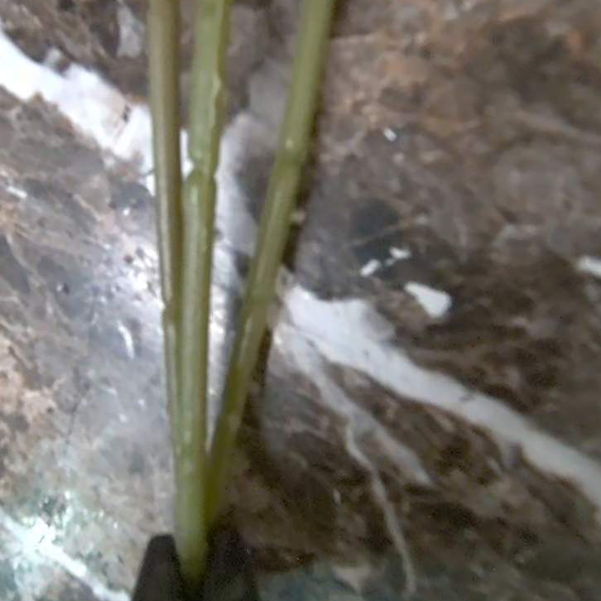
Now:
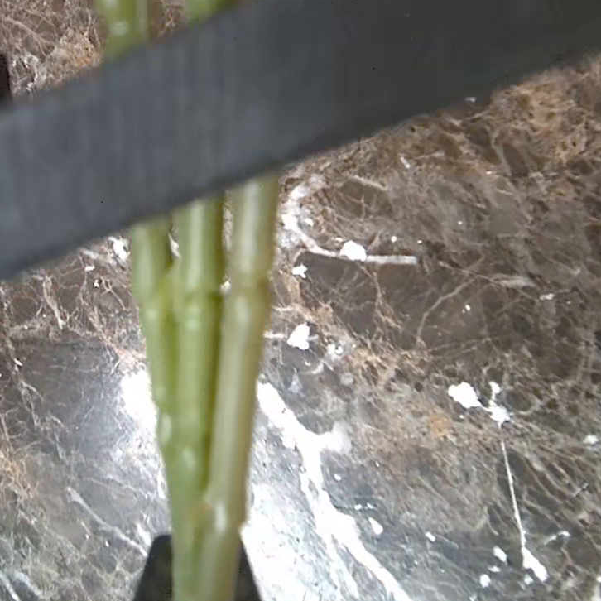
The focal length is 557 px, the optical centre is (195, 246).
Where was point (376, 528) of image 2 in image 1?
[431, 302]
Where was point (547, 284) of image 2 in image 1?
out of view
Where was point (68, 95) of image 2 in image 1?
moved
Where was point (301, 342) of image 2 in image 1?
out of view
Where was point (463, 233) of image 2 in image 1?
out of view
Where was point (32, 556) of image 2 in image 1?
out of view
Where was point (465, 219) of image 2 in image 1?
out of view
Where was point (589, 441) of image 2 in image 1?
out of view
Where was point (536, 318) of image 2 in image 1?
out of view
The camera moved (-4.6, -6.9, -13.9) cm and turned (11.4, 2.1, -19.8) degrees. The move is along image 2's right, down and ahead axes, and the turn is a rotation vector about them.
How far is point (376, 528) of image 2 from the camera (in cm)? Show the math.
Same point in image 1: (431, 302)
Lens distortion: small, but non-square pixels can throw off triangulation
Depth ≈ 21.2 cm
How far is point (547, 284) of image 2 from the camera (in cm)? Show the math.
Same point in image 1: out of view, so can't triangulate
Depth ≈ 20.0 cm
